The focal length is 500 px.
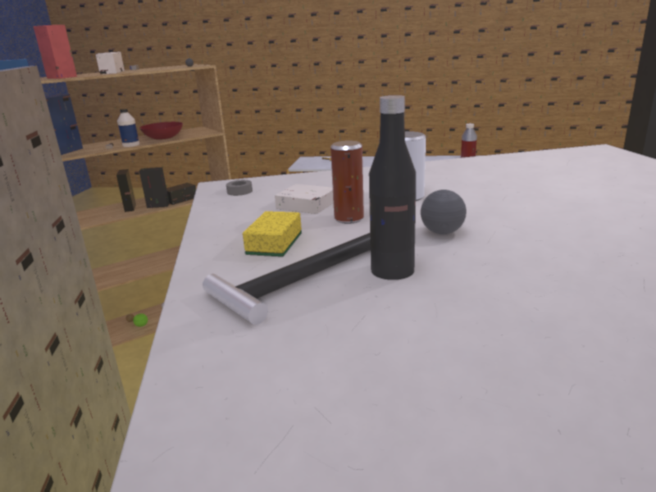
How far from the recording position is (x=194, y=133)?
88.40 inches

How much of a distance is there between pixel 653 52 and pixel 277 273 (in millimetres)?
2087

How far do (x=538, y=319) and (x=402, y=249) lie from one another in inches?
7.16

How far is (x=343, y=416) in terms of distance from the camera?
1.430 feet

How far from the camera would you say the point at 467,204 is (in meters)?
0.92

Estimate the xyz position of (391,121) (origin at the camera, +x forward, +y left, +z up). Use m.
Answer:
(0.596, -0.076, 0.148)

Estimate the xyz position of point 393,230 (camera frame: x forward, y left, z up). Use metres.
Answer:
(0.635, -0.083, 0.019)

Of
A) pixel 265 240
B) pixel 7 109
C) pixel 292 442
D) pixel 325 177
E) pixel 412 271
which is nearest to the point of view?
pixel 292 442

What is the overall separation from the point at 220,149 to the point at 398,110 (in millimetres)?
1820

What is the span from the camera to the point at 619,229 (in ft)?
2.56

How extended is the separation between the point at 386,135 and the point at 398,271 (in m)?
0.18

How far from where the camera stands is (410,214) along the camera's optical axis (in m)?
0.63

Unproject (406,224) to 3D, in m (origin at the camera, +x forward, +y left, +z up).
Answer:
(0.635, -0.099, 0.028)

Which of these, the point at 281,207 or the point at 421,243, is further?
the point at 281,207

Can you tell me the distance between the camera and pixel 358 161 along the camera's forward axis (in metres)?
0.82

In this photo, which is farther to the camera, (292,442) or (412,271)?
(412,271)

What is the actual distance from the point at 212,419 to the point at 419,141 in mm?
636

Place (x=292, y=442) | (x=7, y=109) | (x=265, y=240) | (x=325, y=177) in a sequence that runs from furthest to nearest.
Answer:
(x=325, y=177) → (x=7, y=109) → (x=265, y=240) → (x=292, y=442)

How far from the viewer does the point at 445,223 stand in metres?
0.76

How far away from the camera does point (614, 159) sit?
1149 millimetres

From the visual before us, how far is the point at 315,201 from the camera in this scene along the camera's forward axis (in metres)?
0.91

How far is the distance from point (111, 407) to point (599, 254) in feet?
3.71

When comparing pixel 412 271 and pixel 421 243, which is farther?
pixel 421 243
